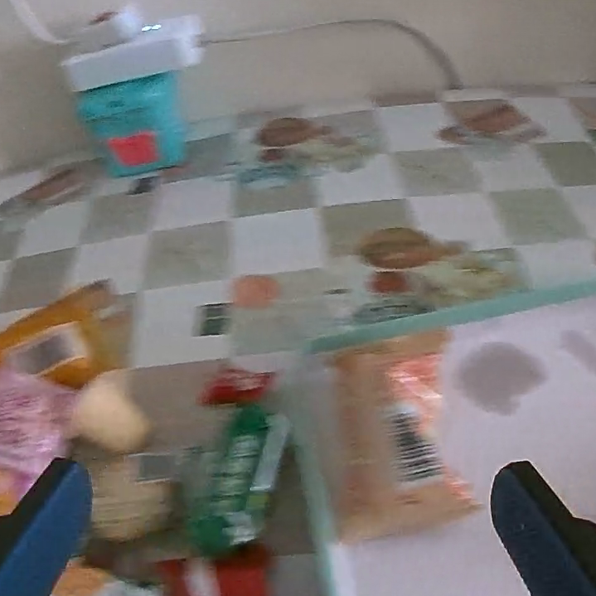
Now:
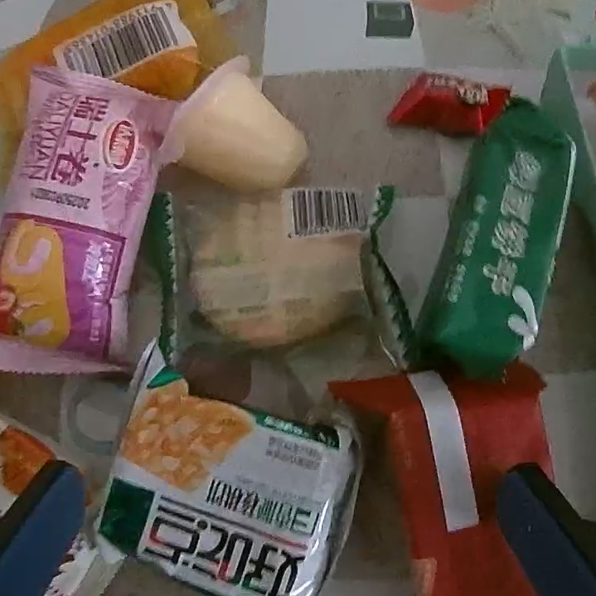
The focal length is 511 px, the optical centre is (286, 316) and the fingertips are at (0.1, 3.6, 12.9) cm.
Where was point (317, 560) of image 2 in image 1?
out of view
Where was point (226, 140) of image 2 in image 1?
[99, 426]
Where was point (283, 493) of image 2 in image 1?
out of view
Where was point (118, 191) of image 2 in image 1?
[43, 453]
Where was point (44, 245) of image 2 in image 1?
[2, 481]
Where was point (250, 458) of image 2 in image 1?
out of view
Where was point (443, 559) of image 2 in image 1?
out of view
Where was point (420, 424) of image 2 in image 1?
[193, 582]
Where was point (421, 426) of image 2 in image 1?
[193, 583]
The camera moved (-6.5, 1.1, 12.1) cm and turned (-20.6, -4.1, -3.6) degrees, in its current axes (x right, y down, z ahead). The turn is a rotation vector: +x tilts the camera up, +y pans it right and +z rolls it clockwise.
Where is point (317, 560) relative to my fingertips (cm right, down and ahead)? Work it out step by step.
Same point in image 1: out of view, so can't triangulate
Depth ≈ 11.8 cm
Right of the camera ≈ 0.8 cm
Down from the camera ≈ 6.1 cm
Offset = (right, down, depth) − fingertips = (0.8, 6.1, 11.8) − (0.1, 3.6, 12.9) = (0.7, 2.5, -1.1) cm
If I closed now, would that point be between the fingertips? no
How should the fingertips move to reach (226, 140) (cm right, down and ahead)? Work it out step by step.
Same point in image 1: (99, 426)
Lens distortion: too large to triangulate
Depth ≈ 15.1 cm
Right of the camera ≈ -1.9 cm
Down from the camera ≈ -5.5 cm
Offset = (right, down, depth) − fingertips = (-1.9, -5.5, 15.1) − (0.1, 3.6, 12.9) = (-2.0, -9.1, 2.2) cm
If I closed now, would that point be between the fingertips? no
